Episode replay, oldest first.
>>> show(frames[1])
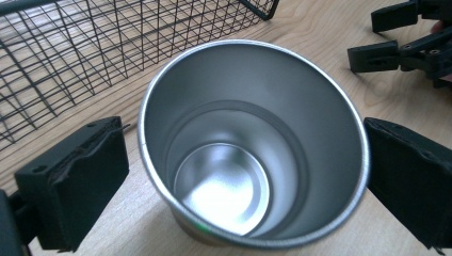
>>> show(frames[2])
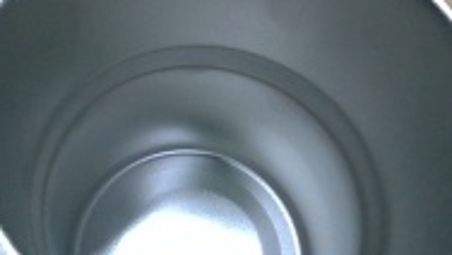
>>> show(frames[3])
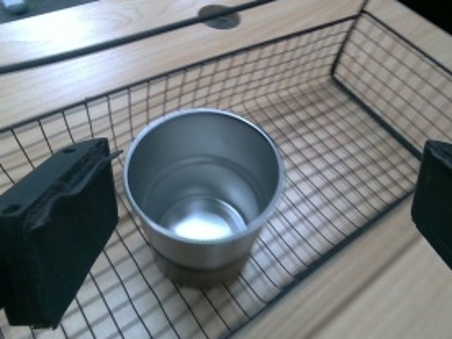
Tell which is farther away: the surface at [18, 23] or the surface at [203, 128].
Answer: the surface at [18, 23]
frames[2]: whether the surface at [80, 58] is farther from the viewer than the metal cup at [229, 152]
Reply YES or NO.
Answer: NO
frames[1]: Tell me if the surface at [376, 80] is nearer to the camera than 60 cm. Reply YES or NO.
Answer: YES
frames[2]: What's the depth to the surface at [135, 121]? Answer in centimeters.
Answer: around 12.0 cm
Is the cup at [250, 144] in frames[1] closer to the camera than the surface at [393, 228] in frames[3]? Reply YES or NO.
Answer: YES
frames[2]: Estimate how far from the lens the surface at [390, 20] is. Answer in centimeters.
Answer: around 9.2 cm
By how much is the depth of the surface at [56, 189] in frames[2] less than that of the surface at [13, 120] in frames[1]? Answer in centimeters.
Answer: 4.9 cm
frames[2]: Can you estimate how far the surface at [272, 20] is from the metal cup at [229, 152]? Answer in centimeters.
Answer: around 4.1 cm
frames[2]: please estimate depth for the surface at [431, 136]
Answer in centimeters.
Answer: around 9.0 cm
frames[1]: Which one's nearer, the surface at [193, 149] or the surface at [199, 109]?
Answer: the surface at [199, 109]
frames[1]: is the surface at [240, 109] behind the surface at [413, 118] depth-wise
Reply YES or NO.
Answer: NO
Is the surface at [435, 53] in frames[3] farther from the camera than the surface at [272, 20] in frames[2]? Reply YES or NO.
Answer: YES
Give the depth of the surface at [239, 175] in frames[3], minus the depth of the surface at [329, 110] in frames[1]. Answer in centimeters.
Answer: 12.6 cm
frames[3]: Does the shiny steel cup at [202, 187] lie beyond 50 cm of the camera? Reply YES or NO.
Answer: NO
